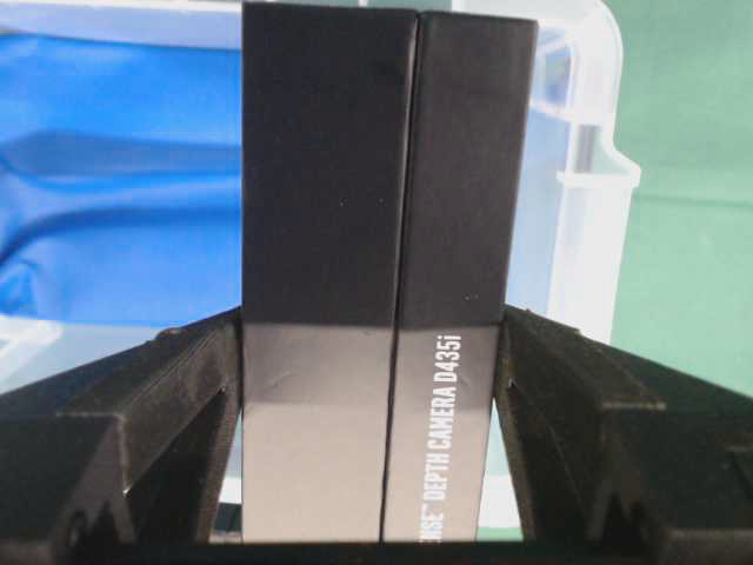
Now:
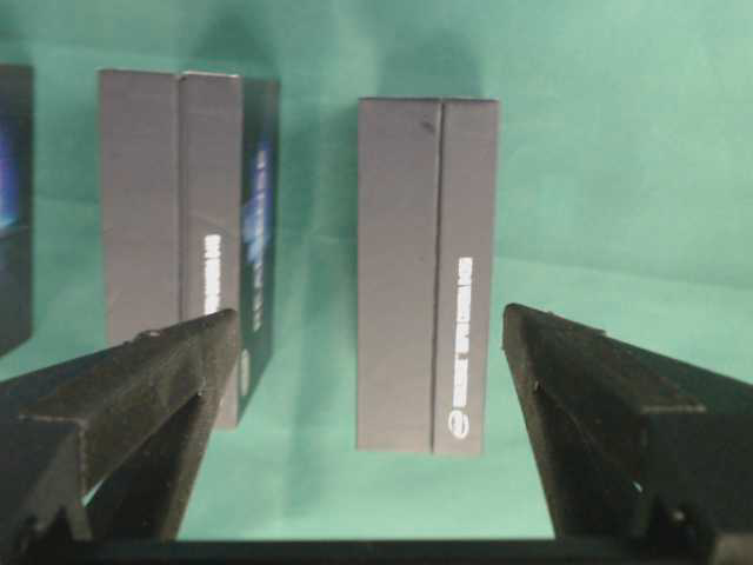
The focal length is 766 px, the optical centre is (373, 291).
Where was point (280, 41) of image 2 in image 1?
hidden
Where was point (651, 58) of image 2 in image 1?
hidden
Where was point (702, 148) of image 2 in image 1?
hidden
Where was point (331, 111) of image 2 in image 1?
hidden
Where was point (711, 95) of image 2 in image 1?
hidden
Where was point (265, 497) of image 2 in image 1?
out of view
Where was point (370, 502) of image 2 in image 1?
out of view
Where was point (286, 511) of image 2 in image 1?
out of view
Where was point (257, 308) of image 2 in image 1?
out of view
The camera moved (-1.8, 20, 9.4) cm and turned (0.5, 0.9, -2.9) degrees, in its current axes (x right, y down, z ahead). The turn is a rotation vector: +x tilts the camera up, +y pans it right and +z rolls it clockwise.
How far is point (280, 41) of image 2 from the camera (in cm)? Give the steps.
Match in image 1: hidden, so can't triangulate
Estimated depth ≈ 36.6 cm
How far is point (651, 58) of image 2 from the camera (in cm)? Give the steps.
Match in image 1: hidden, so can't triangulate
Estimated depth ≈ 35.7 cm
